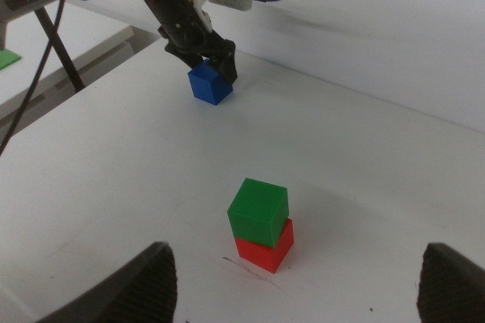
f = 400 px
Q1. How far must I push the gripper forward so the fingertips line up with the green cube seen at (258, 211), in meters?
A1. The green cube seen at (258, 211) is 0.272 m ahead.

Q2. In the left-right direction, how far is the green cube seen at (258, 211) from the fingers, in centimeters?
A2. 2.6 cm to the left or so.

